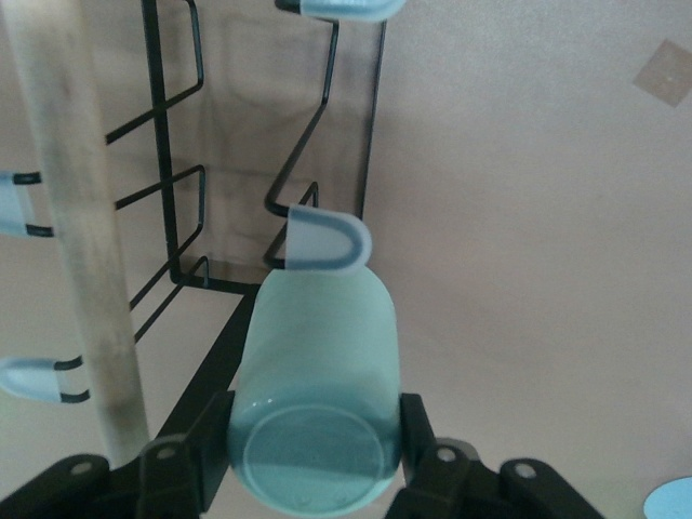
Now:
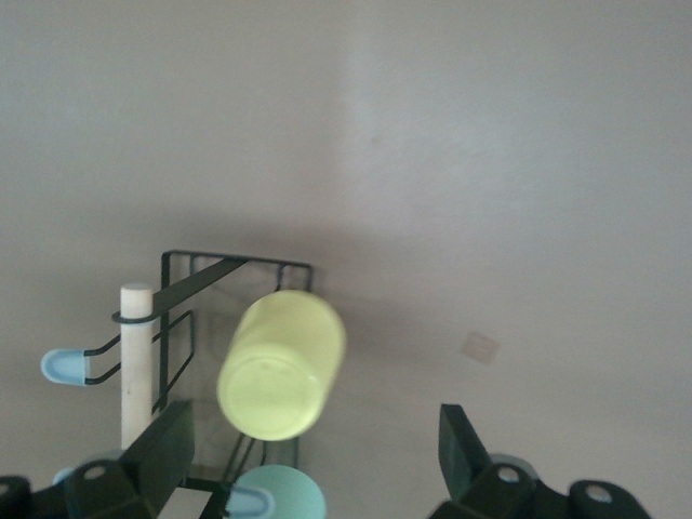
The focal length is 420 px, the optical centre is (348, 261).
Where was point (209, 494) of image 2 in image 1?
[238, 298]
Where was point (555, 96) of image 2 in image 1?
out of view
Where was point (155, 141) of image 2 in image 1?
out of view
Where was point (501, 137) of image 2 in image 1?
out of view
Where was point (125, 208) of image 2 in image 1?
out of view
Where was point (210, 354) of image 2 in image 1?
[229, 91]
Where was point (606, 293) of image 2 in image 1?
out of view
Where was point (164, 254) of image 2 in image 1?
out of view
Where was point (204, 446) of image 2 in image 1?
[230, 235]
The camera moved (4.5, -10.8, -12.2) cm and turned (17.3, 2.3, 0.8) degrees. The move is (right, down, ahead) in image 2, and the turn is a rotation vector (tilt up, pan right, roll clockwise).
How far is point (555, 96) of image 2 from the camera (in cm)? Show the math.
Match in image 1: out of view, so can't triangulate
Estimated depth ≈ 33.3 cm
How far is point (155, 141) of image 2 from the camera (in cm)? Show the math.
Match in image 1: out of view, so can't triangulate
Estimated depth ≈ 35.6 cm
